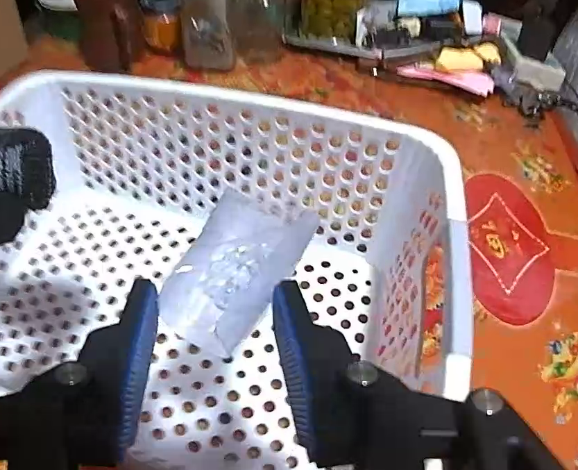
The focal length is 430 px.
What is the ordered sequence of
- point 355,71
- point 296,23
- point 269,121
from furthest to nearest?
point 296,23 → point 355,71 → point 269,121

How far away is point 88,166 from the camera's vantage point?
0.323 meters

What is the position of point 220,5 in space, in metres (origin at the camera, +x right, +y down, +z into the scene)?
(-0.072, -0.263, 0.436)

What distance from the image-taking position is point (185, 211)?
0.335 metres

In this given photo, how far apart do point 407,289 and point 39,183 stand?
0.658 ft

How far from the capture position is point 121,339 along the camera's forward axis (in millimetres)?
88

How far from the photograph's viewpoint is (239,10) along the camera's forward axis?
1.501 feet

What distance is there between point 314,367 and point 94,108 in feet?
0.896

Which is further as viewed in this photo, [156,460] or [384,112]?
[384,112]

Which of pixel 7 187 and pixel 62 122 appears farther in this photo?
pixel 62 122

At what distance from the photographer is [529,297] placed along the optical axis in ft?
1.072

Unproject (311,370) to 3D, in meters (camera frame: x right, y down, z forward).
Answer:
(0.005, 0.028, 0.086)

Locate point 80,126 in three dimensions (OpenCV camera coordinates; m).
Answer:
(-0.159, -0.082, 0.293)

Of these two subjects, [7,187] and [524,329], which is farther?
[524,329]

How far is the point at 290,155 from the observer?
280mm

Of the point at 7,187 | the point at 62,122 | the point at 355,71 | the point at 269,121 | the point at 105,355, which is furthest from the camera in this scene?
the point at 355,71

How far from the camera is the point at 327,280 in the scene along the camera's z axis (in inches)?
12.30

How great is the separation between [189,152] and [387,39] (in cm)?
35.8

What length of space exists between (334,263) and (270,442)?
141 millimetres

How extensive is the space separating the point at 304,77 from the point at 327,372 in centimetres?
48.0

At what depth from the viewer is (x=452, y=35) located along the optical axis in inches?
20.38

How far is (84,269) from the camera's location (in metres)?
0.297

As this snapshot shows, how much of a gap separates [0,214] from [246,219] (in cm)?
9.0
